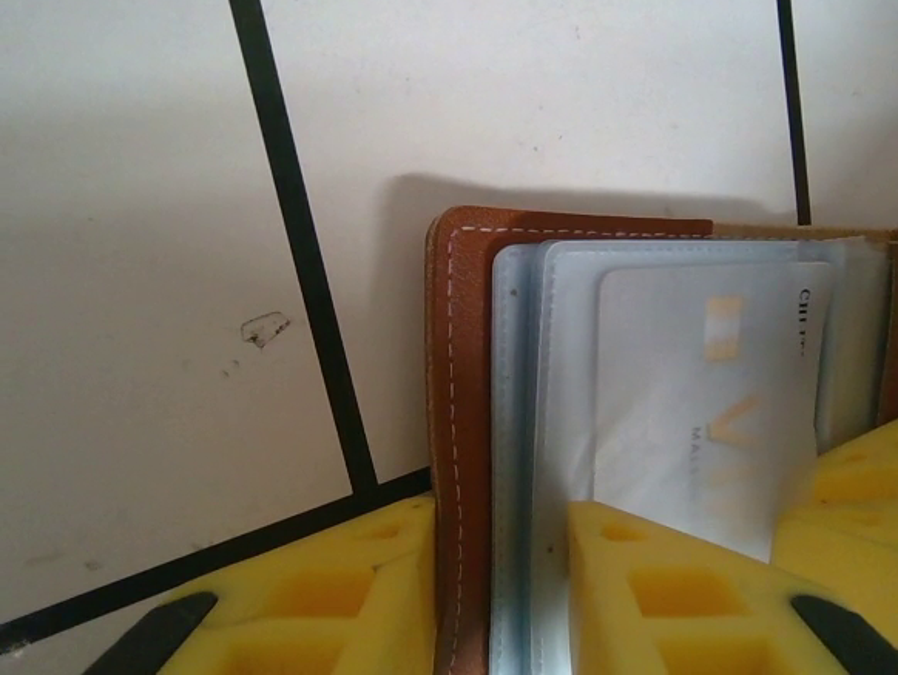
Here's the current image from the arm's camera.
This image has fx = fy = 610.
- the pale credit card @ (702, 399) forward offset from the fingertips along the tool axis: 17 millimeters
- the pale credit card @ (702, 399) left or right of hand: right
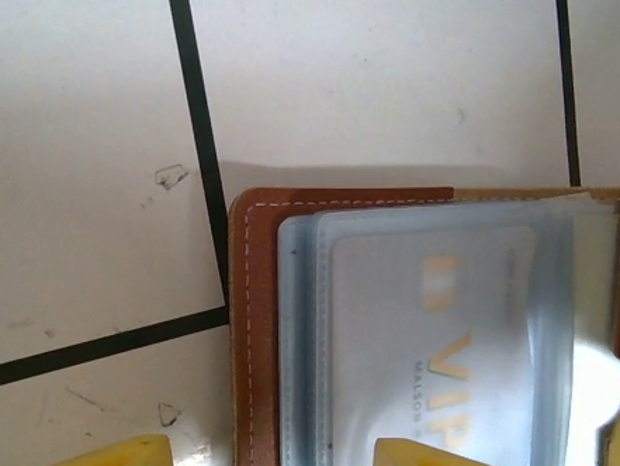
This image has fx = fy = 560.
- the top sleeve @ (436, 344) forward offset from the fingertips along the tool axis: 30 millimeters
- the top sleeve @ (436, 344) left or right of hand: right
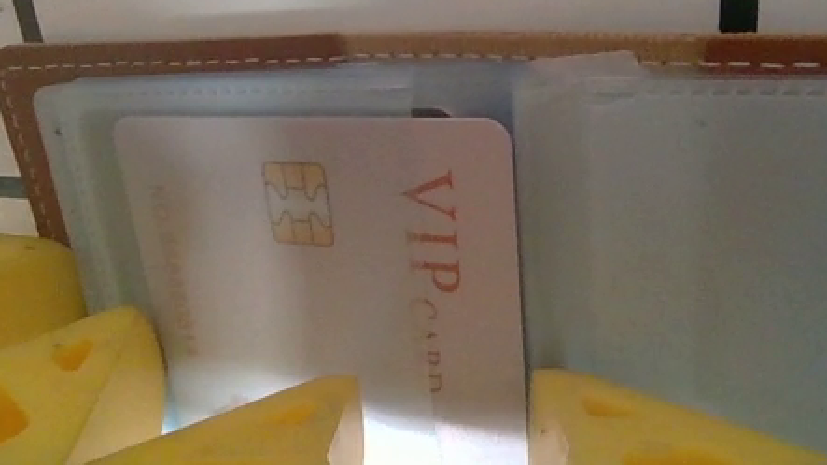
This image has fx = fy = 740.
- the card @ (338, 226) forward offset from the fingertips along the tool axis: 10 millimeters
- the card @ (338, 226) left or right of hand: left
